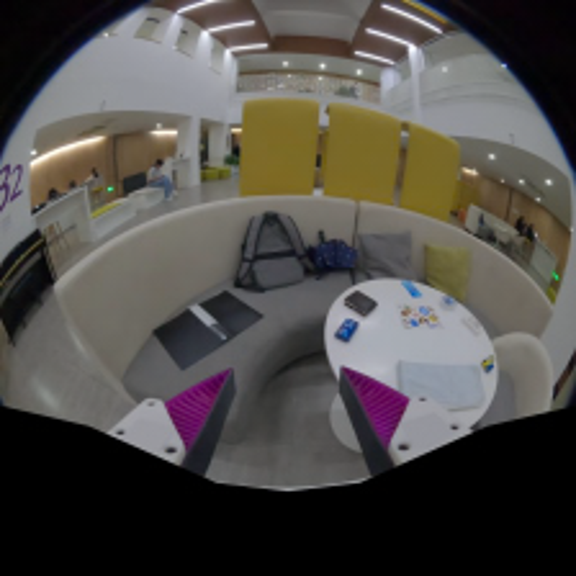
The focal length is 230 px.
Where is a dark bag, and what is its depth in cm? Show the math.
Location: (268, 253)
Edge pixels: (271, 288), (285, 217)
Apparent size = sqrt((285 - 271)**2 + (288 - 217)**2) = 72 px
Actual size ~ 44.7 cm
Depth = focal length * actual size / apparent size = 230 * 44.7 / 72 = 142.8 cm
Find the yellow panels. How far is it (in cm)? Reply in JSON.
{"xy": [353, 155], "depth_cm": 137.1}
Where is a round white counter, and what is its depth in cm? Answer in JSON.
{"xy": [387, 343], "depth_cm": 71.9}
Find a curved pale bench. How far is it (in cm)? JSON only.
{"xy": [155, 271], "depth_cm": 93.7}
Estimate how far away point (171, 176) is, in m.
4.63
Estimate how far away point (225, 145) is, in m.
6.36
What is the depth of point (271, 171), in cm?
147.6
